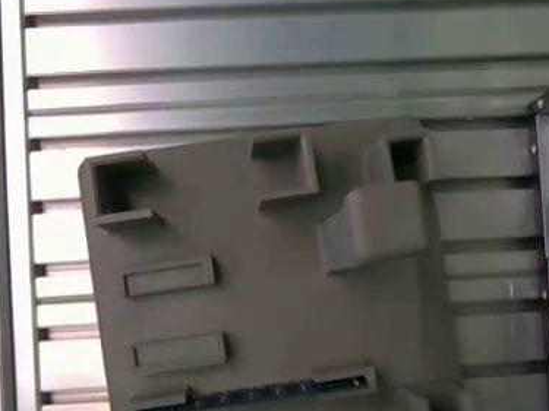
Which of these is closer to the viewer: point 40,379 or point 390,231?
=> It looks like point 390,231 is nearer.
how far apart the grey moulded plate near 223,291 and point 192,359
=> Roughly 4.5 cm.
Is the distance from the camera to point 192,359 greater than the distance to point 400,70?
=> No.
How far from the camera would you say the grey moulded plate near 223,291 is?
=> The camera is 35.1 cm from the grey moulded plate near 223,291.
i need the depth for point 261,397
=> It's roughly 32.8 cm from the lens.
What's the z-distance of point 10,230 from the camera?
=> Depth: 35.5 cm.
